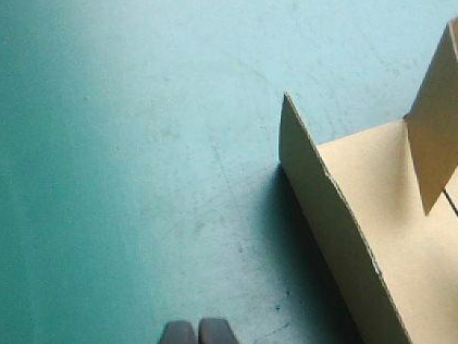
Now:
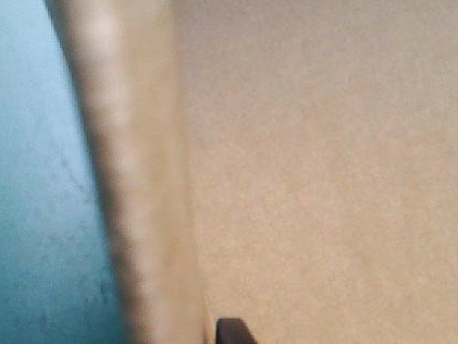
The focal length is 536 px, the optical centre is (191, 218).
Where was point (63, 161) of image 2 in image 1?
[393, 74]
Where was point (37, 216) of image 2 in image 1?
[378, 101]
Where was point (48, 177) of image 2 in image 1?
[383, 82]
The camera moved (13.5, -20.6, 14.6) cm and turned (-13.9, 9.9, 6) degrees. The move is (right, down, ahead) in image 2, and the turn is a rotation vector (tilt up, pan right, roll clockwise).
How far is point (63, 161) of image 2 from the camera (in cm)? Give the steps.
Match in image 1: (393, 74)
Lens distortion: small
With the camera's turn undone = (393, 74) rotated by (13.9, -9.9, -6) degrees = (284, -85)
Disparity in y = -85 - 161 = -246 px
Pixels from centre = -85 - 218 = -303 px
Depth = (focal length * move down - pixels from centre * move ahead) / disparity = (536 * (-20.6) - (-303) * 14.6) / (-246) = (-11041.6 - (-4423.8)) / (-246) = -6617.8 / (-246) = 26.9 cm
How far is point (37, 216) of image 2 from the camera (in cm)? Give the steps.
Match in image 1: (378, 101)
Lens distortion: small
With the camera's turn undone = (378, 101) rotated by (13.9, -9.9, -6) degrees = (270, -53)
Disparity in y = -53 - 216 = -269 px
Pixels from centre = -53 - 218 = -271 px
Depth = (focal length * move down - pixels from centre * move ahead) / disparity = (536 * (-20.6) - (-271) * 14.6) / (-269) = (-11041.6 - (-3956.6)) / (-269) = -7085 / (-269) = 26.3 cm
